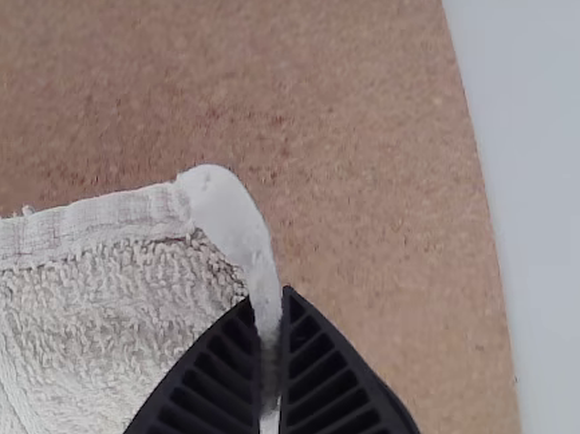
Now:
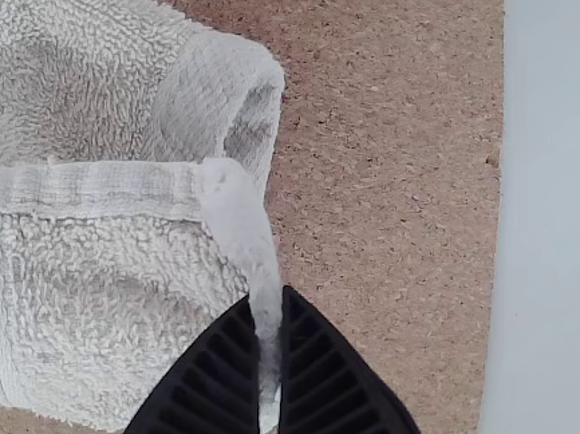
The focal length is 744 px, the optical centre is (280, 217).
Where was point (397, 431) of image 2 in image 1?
on the gripper
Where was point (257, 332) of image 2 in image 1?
moved
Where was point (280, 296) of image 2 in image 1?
moved
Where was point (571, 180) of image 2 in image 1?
out of view
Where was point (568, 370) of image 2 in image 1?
out of view
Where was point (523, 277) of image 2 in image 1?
out of view
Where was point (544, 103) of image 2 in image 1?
out of view
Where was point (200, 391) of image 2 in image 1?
on the gripper
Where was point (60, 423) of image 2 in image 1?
out of view
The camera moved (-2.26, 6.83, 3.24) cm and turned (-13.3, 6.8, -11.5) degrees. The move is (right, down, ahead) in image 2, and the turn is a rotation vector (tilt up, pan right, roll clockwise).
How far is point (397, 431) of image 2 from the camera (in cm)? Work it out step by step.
In image 1: it moves with the camera, so can't triangulate
Depth: about 10.2 cm
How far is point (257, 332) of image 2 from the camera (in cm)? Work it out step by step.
In image 1: it moved, so can't triangulate
Depth: about 13.4 cm
